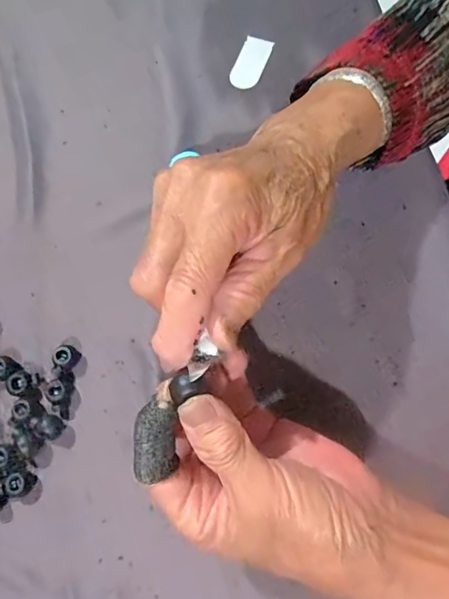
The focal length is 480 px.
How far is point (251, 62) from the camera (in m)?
0.37
